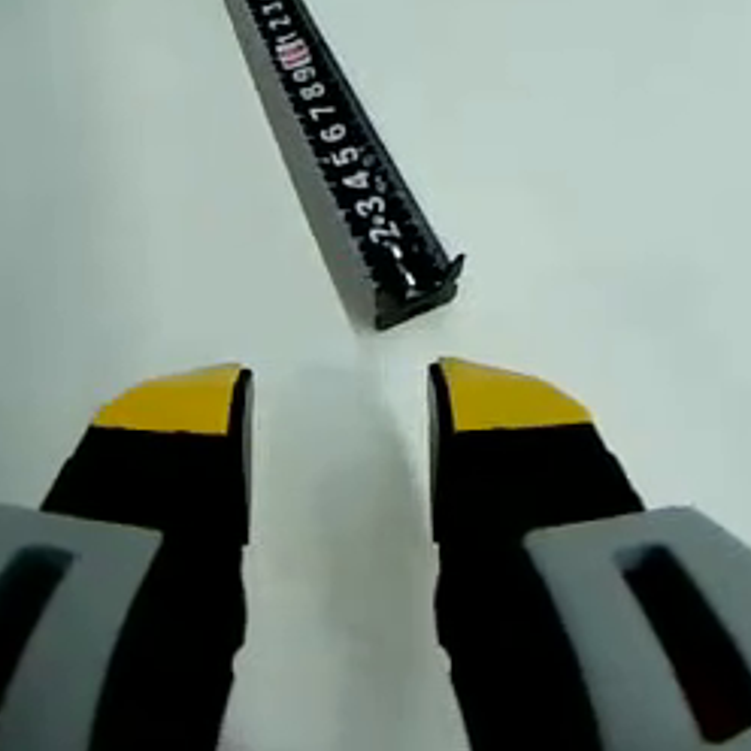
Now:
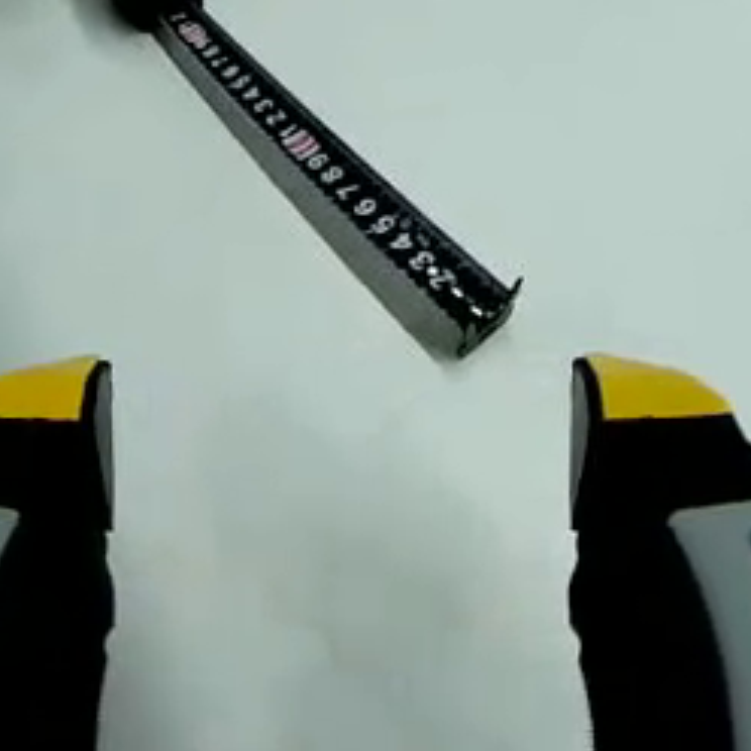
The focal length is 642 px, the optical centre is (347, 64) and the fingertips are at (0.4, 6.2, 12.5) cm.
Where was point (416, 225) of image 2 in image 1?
[378, 165]
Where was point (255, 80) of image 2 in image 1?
out of view
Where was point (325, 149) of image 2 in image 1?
[315, 63]
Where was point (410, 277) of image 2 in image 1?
[348, 222]
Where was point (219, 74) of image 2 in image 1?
out of view
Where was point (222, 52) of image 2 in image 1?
out of view
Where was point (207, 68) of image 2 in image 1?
out of view
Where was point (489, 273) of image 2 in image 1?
[435, 239]
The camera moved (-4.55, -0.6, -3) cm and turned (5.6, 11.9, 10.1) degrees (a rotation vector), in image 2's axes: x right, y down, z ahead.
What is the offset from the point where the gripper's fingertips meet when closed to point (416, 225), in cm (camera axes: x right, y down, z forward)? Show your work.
Match in image 1: (378, 165)
Lens distortion: small
Without the rotation = (378, 165) rotated by (-5.6, -11.9, -10.1) degrees = (267, 236)
Parallax in x = 267 - 416 = -149 px
Pixels from centre = 267 - 347 = -80 px
Depth = (focal length * move right - pixels from centre * move ahead) / parallax = (642 * (-4.55) - (-80) * (-3)) / (-149) = (-2921.1 - 240) / (-149) = -3161.1 / (-149) = 21.2 cm
Right of the camera: about 2.3 cm
Down from the camera: about 5.5 cm
Offset = (right, down, depth) - fingertips = (2.3, 5.5, 21.2) - (0.4, 6.2, 12.5) = (1.9, -0.7, 8.7) cm
Between the fingers? no
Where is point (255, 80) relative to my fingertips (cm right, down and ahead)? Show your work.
Match in image 1: out of view, so can't triangulate
Depth by eye: about 27.9 cm
Right of the camera = (x - centre x) * depth / focal length = (255 - 347) * 27.9 / 642 = -4.0 cm
Down from the camera = (y - centre y) * depth / focal length = (80 - 64) * 27.9 / 642 = 0.7 cm
Offset = (right, down, depth) - fingertips = (-4.0, 0.7, 27.9) - (0.4, 6.2, 12.5) = (-4.4, -5.5, 15.4) cm
Between the fingers? no
